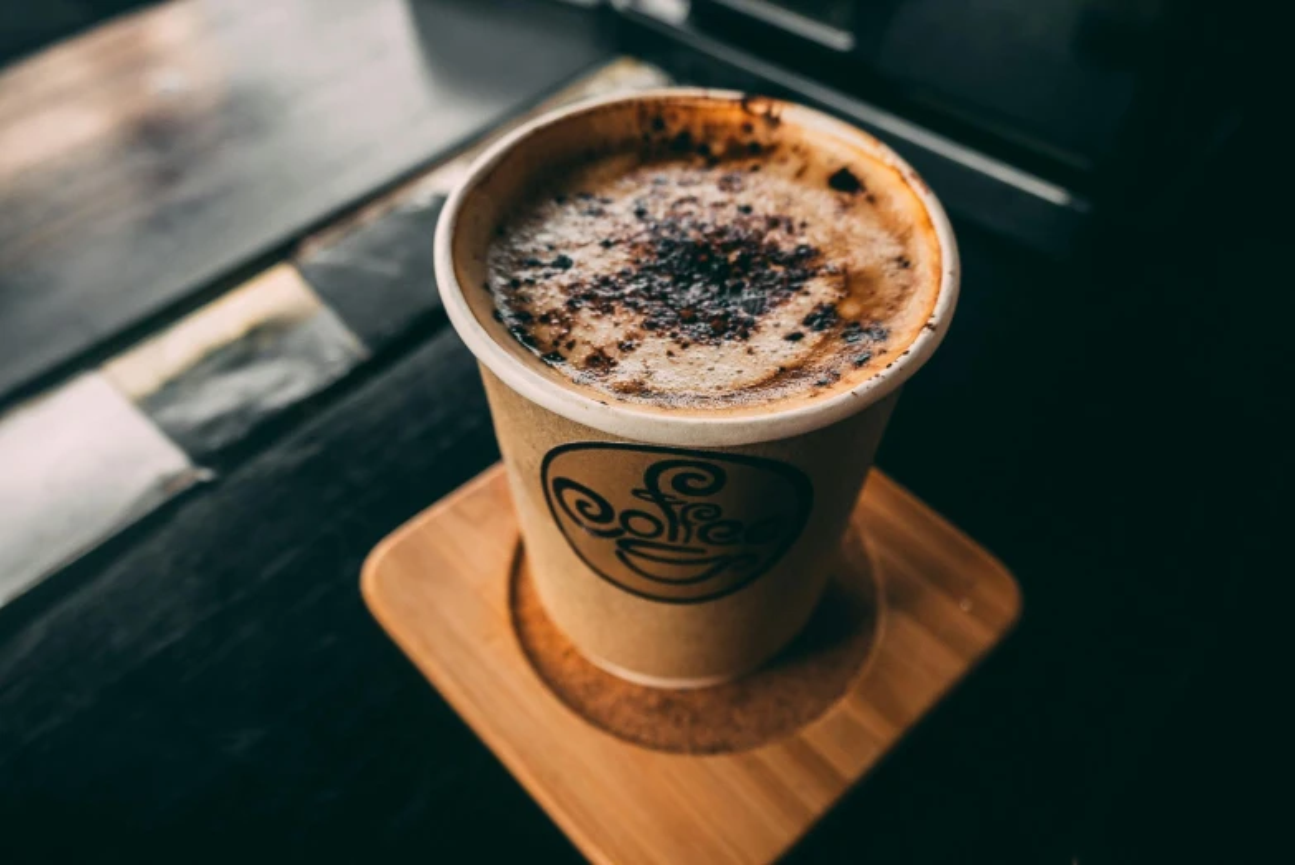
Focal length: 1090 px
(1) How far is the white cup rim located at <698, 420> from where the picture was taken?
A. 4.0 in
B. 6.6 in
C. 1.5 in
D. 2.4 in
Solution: B
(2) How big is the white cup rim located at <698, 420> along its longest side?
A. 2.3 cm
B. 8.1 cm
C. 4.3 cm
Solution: B
